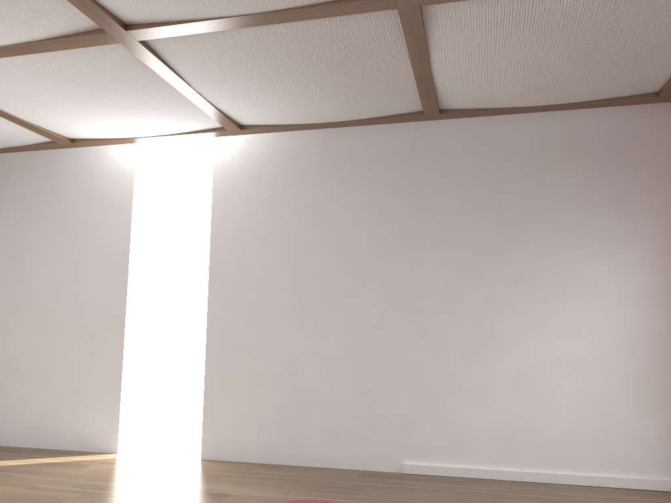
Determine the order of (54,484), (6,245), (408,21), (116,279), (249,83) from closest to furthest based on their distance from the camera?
(408,21), (249,83), (54,484), (116,279), (6,245)

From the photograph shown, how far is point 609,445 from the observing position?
366 cm

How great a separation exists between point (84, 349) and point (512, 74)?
3.76 metres

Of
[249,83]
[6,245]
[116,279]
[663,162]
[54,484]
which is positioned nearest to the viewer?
[249,83]

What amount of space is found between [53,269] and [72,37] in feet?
8.29

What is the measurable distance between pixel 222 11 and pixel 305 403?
268 centimetres

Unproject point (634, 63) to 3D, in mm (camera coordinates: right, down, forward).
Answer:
(1561, -980, 3033)

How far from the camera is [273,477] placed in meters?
3.77

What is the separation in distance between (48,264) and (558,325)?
4.01m

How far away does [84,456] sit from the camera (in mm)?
4336

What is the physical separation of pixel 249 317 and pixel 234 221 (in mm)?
760

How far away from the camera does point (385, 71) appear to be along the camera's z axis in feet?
10.4

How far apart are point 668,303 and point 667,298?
3 cm

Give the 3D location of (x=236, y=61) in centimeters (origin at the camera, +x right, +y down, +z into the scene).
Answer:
(-52, -100, 306)

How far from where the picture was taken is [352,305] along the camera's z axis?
4.18 m

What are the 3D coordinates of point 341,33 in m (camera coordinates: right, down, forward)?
(0.03, -1.05, 2.80)

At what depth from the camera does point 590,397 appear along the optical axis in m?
3.72

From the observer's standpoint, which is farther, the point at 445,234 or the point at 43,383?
the point at 43,383

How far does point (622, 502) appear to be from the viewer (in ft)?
10.8

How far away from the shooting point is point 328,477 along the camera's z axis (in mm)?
3797

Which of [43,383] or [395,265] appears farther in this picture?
[43,383]

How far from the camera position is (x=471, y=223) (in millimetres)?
4062

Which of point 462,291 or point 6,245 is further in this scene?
point 6,245
